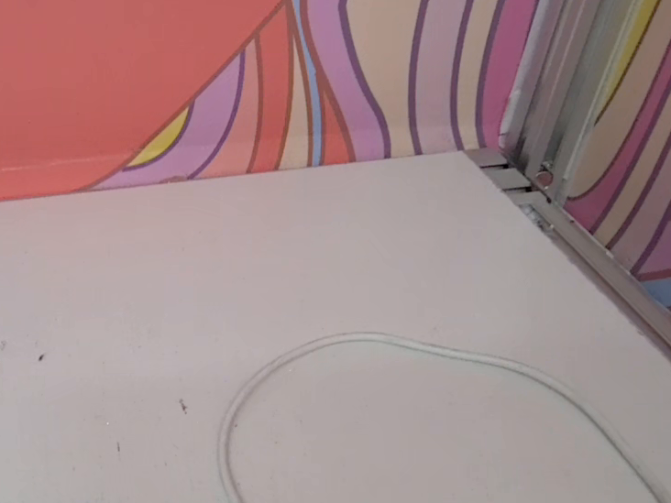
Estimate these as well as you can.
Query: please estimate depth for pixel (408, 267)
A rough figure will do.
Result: Pixel (408, 267) sits 34 cm from the camera.
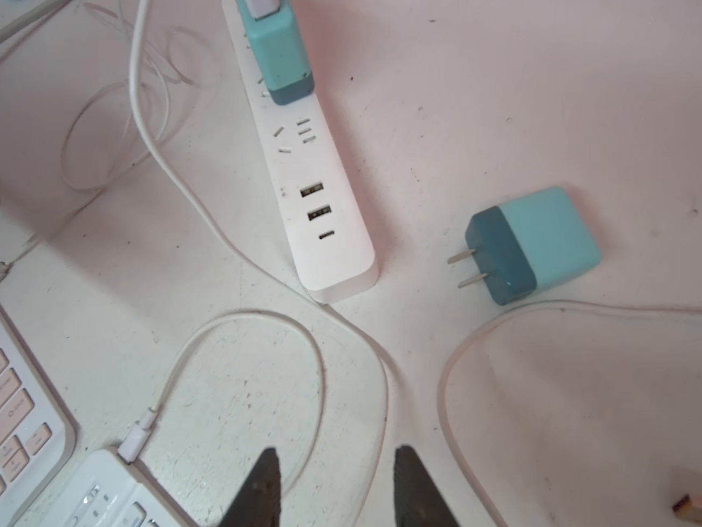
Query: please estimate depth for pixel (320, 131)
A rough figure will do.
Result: Pixel (320, 131) sits 21 cm from the camera.
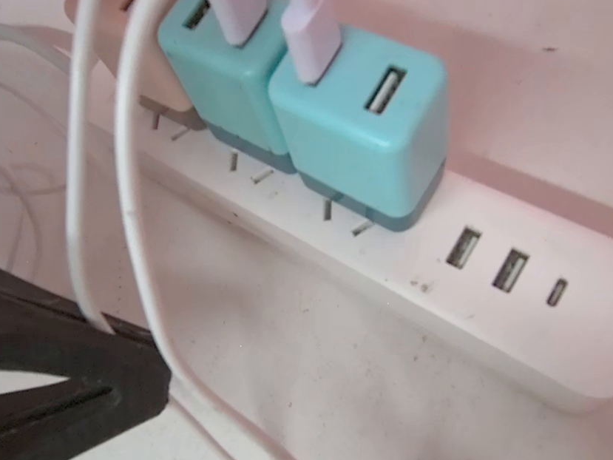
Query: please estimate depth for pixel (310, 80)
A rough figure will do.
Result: Pixel (310, 80) sits 13 cm from the camera.
